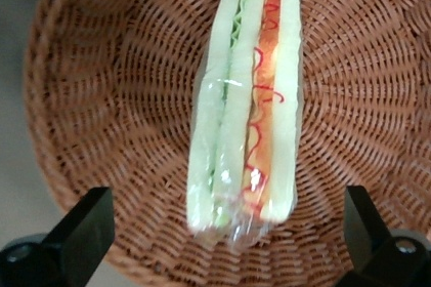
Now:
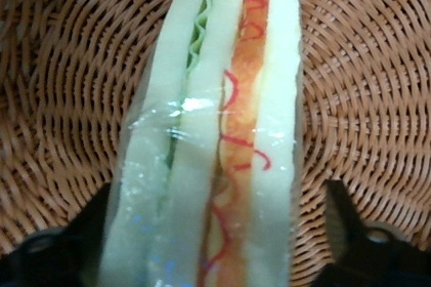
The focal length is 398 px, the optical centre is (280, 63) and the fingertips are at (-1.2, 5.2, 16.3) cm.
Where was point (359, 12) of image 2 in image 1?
[341, 13]
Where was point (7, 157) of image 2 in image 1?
[101, 119]
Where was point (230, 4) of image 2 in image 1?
[255, 9]
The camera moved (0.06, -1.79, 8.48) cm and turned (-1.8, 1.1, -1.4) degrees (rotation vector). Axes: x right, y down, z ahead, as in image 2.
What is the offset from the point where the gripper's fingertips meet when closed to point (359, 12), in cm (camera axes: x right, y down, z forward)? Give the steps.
Same point in image 1: (341, 13)
Lens distortion: small
Without the rotation = (341, 13) rotated by (1.8, -1.1, 1.4) degrees = (335, 2)
Disparity in x = 335 - 359 = -24 px
Pixels from centre = 335 - 280 = 55 px
Depth = (focal length · move right - pixels from centre · move ahead) / disparity = (398 · 0.06 - 55 · 8.48) / (-24) = (23.88 - 466.4) / (-24) = -442.52 / (-24) = 18.4 cm
Right of the camera = (x - centre x) · depth / focal length = (359 - 280) · 18.4 / 398 = 3.7 cm
Down from the camera = (y - centre y) · depth / focal length = (12 - 63) · 18.4 / 398 = -2.4 cm
From the fingertips = (right, down, depth) - fingertips = (3.7, -2.4, 18.4) - (-1.2, 5.2, 16.3) = (4.9, -7.6, 2.1) cm
Between the fingers? no
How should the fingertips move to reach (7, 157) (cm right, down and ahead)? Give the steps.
Same point in image 1: (101, 119)
Lens distortion: small
Without the rotation = (101, 119) rotated by (1.8, -1.1, 1.4) degrees = (91, 102)
Disparity in x = 91 - 7 = 84 px
Pixels from centre = 91 - 280 = -189 px
Depth = (focal length · move right - pixels from centre · move ahead) / disparity = (398 · 0.06 - (-189) · 8.48) / 84 = (23.88 - (-1602.72)) / 84 = 1626.6 / 84 = 19.4 cm
Right of the camera = (x - centre x) · depth / focal length = (7 - 280) · 19.4 / 398 = -13.3 cm
Down from the camera = (y - centre y) · depth / focal length = (157 - 63) · 19.4 / 398 = 4.6 cm
From the fingertips = (right, down, depth) - fingertips = (-13.3, 4.6, 19.4) - (-1.2, 5.2, 16.3) = (-12.1, -0.6, 3.1) cm
Between the fingers? no
